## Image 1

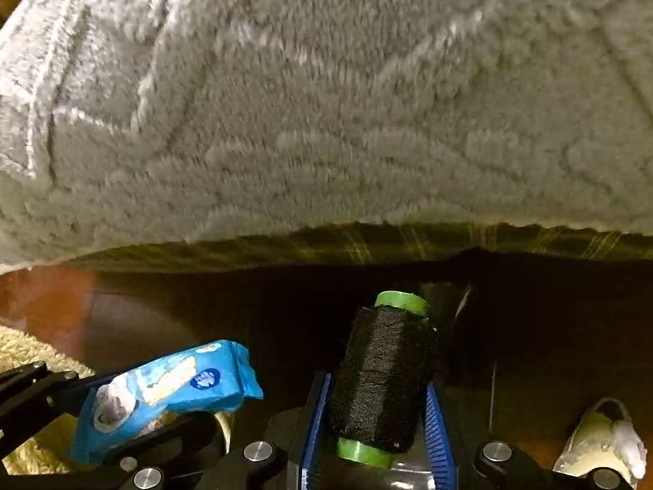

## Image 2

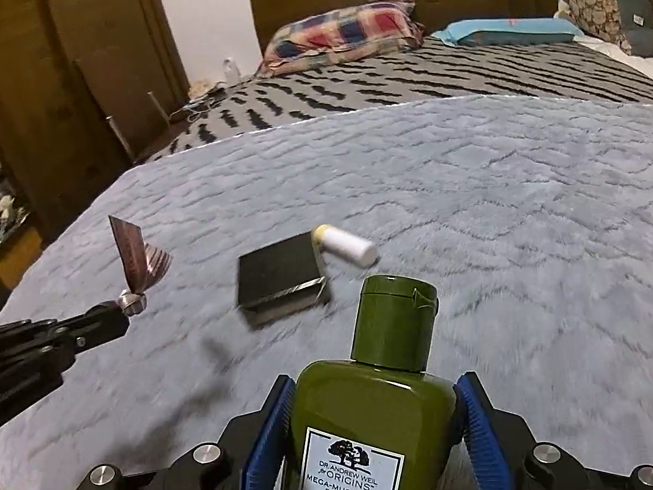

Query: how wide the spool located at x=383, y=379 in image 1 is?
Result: 2.7 cm
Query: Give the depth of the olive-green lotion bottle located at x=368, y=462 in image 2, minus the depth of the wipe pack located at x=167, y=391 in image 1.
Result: -4.6 cm
